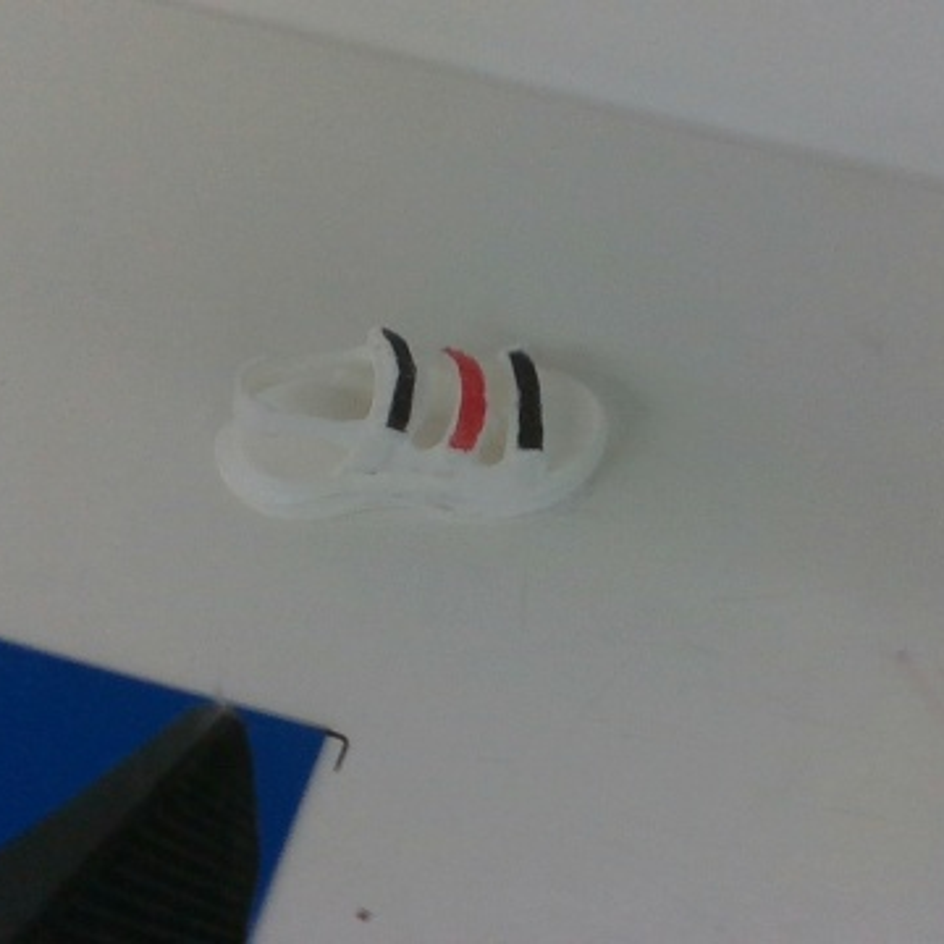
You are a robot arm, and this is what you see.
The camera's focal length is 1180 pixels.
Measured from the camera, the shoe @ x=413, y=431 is 389 mm away.
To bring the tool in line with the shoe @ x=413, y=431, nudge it left.
